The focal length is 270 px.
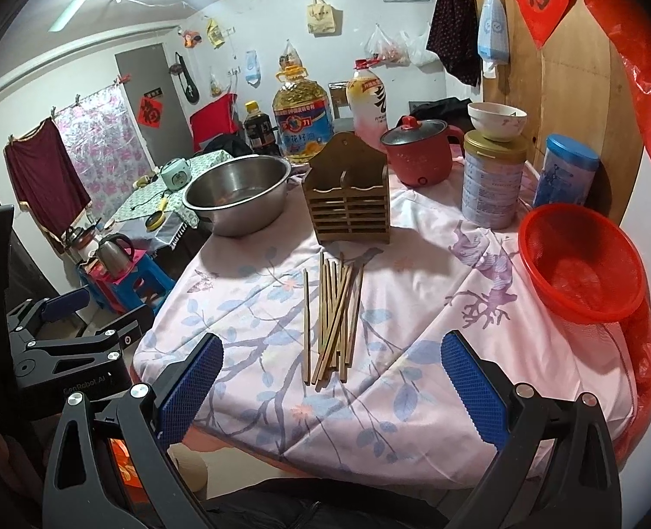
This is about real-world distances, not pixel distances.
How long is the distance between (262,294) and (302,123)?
19.80 inches

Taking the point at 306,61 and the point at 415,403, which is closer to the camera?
the point at 415,403

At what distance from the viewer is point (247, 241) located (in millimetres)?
581

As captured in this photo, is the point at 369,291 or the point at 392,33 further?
the point at 392,33

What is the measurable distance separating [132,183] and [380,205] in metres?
2.664

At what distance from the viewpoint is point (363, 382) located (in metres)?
0.311

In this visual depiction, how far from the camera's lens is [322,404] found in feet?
0.976

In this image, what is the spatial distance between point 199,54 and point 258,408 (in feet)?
11.356

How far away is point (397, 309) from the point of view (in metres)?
0.382

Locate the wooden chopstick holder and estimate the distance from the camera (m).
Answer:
(347, 199), 0.445 m

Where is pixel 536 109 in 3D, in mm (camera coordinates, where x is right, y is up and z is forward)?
(645, 474, 517)

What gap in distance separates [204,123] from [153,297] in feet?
6.655

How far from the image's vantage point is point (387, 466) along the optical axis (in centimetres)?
22.9

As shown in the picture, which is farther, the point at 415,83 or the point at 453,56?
the point at 415,83

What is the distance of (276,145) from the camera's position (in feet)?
2.289

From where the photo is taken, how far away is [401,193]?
23.85 inches

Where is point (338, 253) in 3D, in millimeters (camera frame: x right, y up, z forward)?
(23, 20, 496)

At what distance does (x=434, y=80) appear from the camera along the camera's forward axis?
1951 mm
